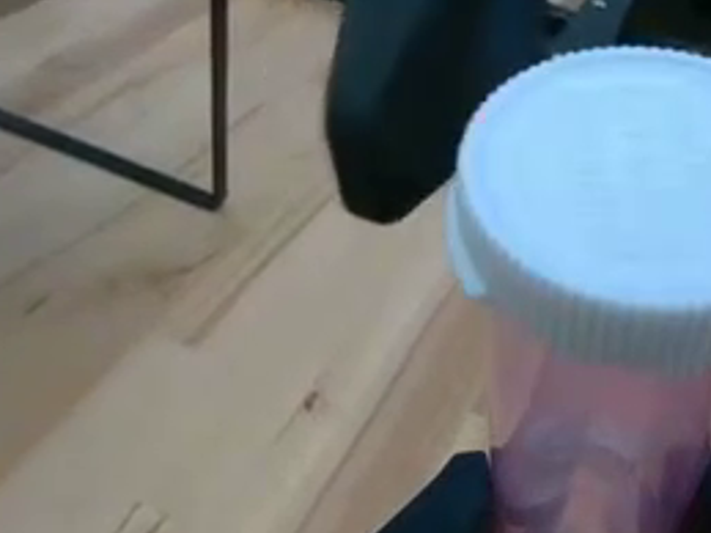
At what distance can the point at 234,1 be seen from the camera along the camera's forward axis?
1.991ft

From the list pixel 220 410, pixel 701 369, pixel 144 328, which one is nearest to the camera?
pixel 701 369

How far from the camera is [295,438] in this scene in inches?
13.52

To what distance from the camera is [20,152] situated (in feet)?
1.50

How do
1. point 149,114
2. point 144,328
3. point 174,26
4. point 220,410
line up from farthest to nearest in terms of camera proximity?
point 174,26 > point 149,114 > point 144,328 > point 220,410

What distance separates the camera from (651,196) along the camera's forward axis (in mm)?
60

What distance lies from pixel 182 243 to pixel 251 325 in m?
0.06

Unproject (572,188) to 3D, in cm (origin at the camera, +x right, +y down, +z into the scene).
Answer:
(1.5, -0.5, 6.1)

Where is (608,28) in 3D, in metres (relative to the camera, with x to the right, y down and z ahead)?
(0.176, -0.164, 0.610)

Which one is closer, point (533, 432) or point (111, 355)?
point (533, 432)

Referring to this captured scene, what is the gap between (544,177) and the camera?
0.204ft

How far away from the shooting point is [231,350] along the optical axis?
1.231ft

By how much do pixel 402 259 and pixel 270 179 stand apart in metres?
0.08

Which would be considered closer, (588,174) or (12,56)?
(588,174)

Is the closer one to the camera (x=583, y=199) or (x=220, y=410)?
(x=583, y=199)

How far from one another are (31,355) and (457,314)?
0.18m

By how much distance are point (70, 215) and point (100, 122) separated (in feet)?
0.25

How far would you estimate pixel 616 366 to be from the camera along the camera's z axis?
6.0 centimetres

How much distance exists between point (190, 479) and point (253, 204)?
163 millimetres

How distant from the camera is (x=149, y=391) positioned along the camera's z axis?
0.35 m

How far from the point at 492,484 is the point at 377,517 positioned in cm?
23.7

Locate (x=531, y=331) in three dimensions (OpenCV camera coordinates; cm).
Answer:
(1.2, 0.5, 6.2)

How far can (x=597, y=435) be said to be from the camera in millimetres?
70
